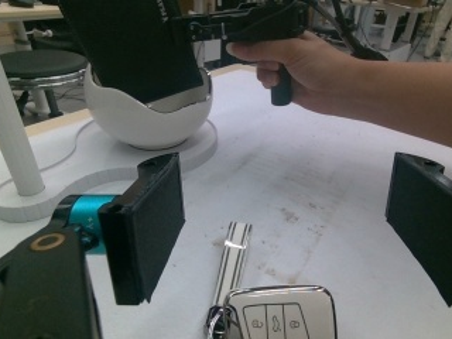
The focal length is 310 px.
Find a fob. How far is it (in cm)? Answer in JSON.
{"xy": [276, 312], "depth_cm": 17.7}
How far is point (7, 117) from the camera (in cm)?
23.1
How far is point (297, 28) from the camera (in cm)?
29.5
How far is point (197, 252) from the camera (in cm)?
24.3
